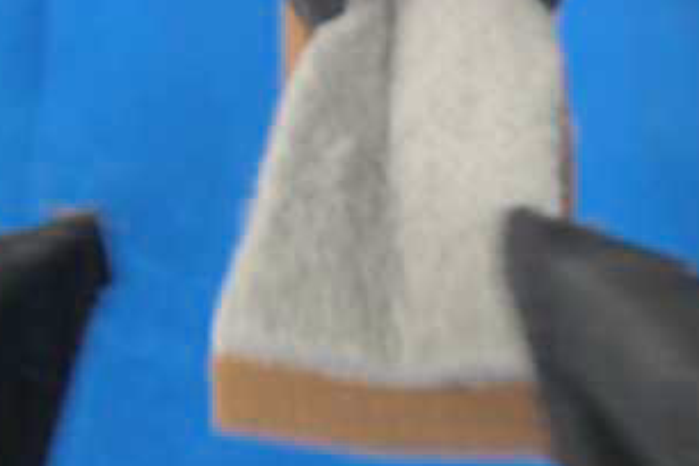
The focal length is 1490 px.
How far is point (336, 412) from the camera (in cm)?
22.6
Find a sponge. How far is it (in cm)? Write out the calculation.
Location: (400, 209)
Endpoints: (266, 153), (569, 181)
Apparent span = sqrt((569 - 266)^2 + (181 - 153)^2) = 304 px
Real span ≈ 4.8 cm
Depth = focal length * real span / apparent span = 1490 * 4.8 / 304 = 23.5 cm
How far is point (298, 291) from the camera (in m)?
0.223
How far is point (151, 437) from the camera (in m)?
0.376
